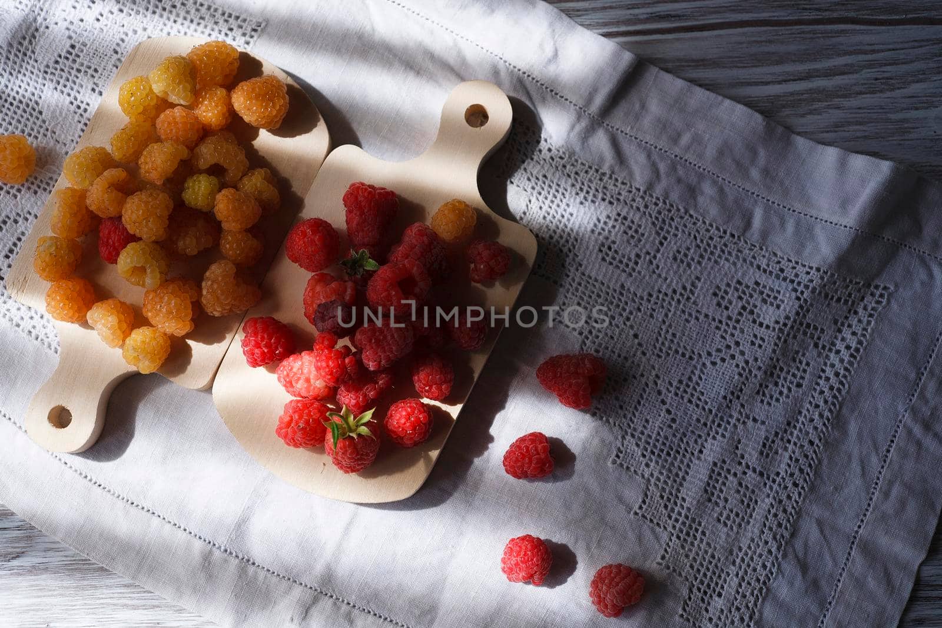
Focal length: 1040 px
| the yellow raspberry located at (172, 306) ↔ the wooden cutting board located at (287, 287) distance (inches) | 2 |
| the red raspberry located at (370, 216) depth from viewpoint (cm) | 41 |
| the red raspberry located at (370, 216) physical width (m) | 0.02 |
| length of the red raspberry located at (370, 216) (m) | 0.03 |
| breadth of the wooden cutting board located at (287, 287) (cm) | 10 |
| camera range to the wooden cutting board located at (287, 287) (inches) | 17 |
